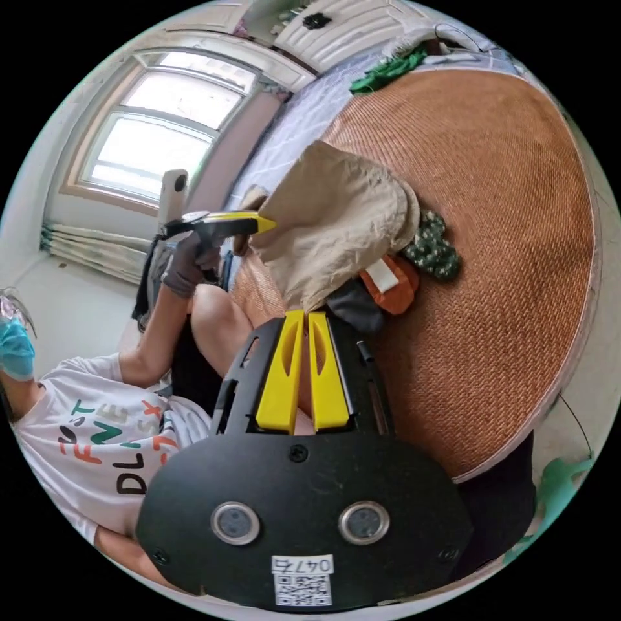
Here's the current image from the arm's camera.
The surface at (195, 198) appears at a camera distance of 59.2 inches.
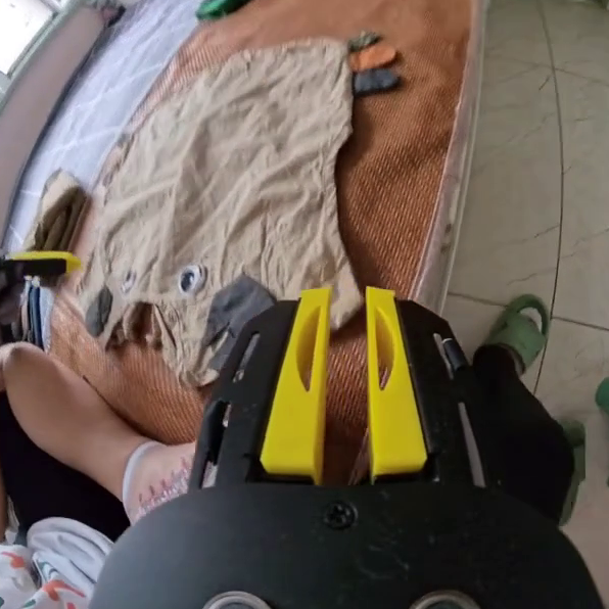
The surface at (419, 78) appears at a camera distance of 9.2 inches.
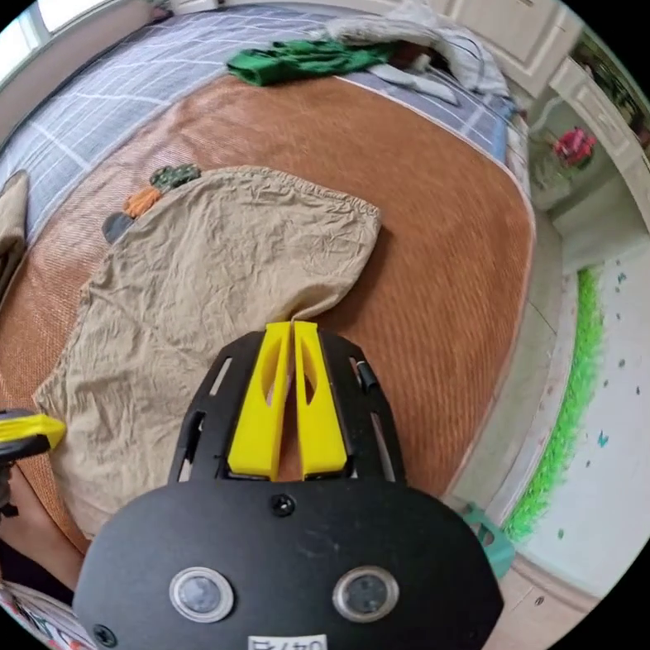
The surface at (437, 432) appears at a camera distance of 8.4 inches.
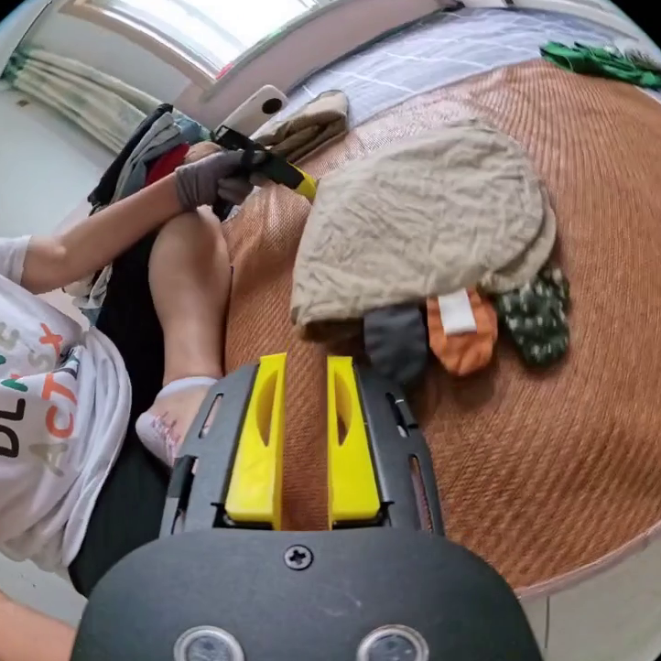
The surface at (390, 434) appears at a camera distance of 3.0 inches.
